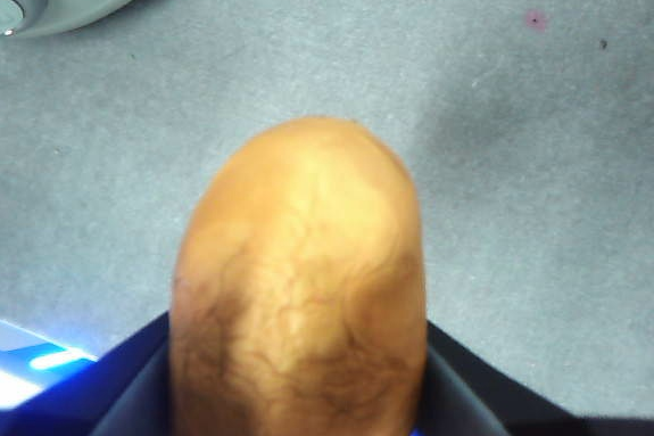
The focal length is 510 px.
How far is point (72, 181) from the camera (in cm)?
30.7
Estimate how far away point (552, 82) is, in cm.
27.6
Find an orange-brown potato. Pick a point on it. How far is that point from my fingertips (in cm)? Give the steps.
Where the fingertips would meet: pixel (298, 316), depth ≈ 13.4 cm
Orange-brown potato: pixel (298, 318), depth ≈ 8.1 cm
Ahead = object depth − fingertip depth = 8.1 − 13.4 = -5.3 cm
Right of the fingertips ≈ 0.0 cm
Down from the fingertips ≈ -1.0 cm
Straight-line distance = √(ahead² + right² + down²) = √((-5.3)² + 0.0² + (-1.0)²) = 5.4 cm
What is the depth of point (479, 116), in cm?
28.0
